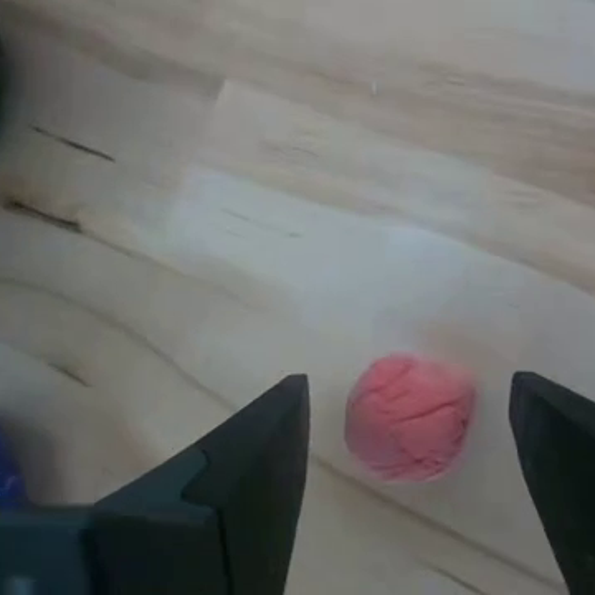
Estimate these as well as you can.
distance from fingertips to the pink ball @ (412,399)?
0.7 centimeters
